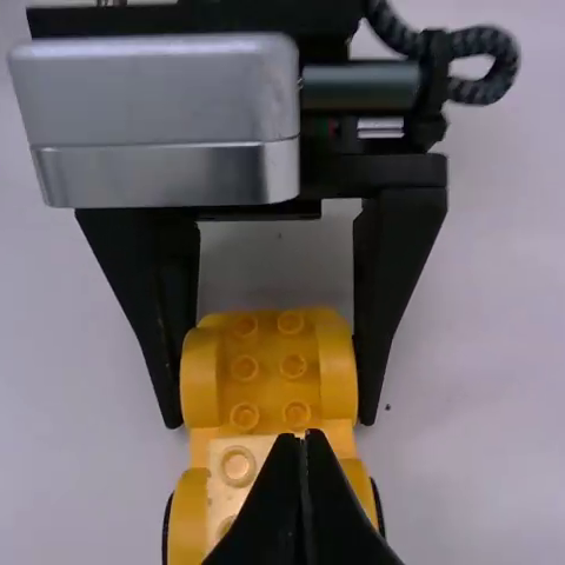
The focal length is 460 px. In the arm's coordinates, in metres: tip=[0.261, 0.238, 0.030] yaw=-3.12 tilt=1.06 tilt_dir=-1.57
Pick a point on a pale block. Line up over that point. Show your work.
Pale block: at (236, 458)
Spot straight below the gripper: (293, 514)
Offset right in the image ≈ -0.018 m
Offset up in the image ≈ 0.011 m
Image right, in the arm's axes = (cos(yaw), sin(yaw)) = (cos(-3.12), sin(-3.12)) = (-1.000, -0.022)
Image up, in the arm's axes = (-sin(yaw), cos(yaw)) = (0.022, -1.000)
Move = offset right * image right + offset up * image up = -0.018 * (-1.000, -0.022) + 0.011 * (0.022, -1.000) = (0.018, -0.011) m
New position = tip + move = (0.261, 0.238) + (0.018, -0.011) = (0.279, 0.227) m
Length of the move = sqrt(0.018^2 + (-0.011)^2) = 0.021 m
Lined up to begin with (within 0.02 m)? 0.021 >= 0.02, so no
